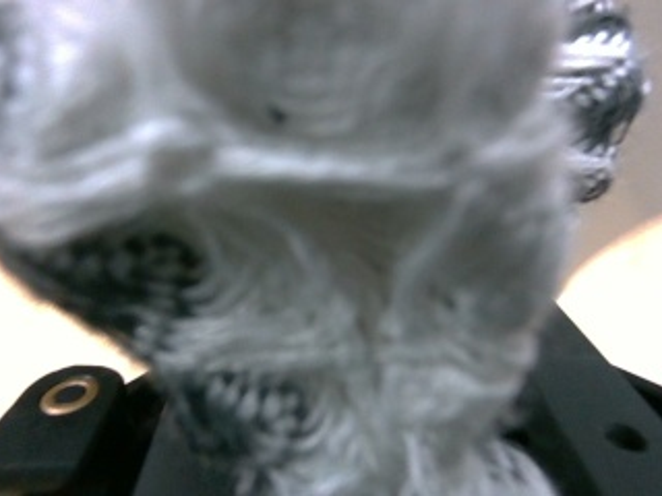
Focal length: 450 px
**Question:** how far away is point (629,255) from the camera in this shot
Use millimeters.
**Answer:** It's 225 mm away.

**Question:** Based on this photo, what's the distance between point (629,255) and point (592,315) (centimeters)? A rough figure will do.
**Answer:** Somewhere around 4 cm.

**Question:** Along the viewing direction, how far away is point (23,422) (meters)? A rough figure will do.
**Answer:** Close to 0.06 m.

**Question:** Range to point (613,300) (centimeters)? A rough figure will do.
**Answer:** 21 cm, roughly.

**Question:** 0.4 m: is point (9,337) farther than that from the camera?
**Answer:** no

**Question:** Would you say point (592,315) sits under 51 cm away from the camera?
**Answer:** yes

